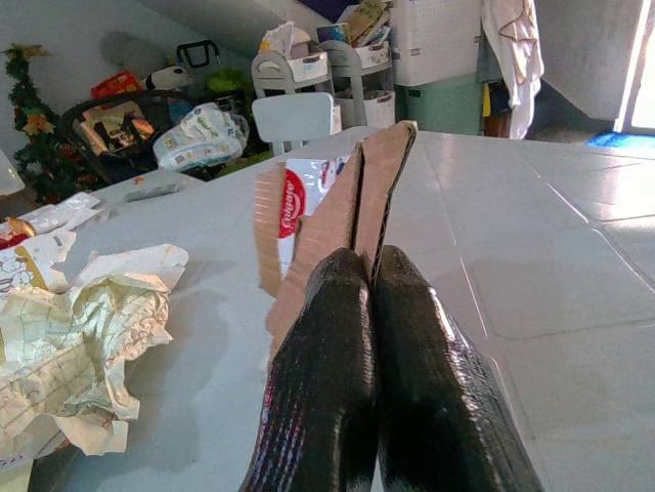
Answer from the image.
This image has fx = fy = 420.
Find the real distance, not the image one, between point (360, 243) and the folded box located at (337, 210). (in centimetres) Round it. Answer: 3 centimetres
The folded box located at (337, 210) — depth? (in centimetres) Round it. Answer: 13 centimetres
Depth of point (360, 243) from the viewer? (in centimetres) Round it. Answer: 11 centimetres
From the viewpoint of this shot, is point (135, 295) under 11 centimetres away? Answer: No
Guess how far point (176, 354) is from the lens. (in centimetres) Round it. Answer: 26 centimetres
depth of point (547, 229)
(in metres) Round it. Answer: 0.34 metres
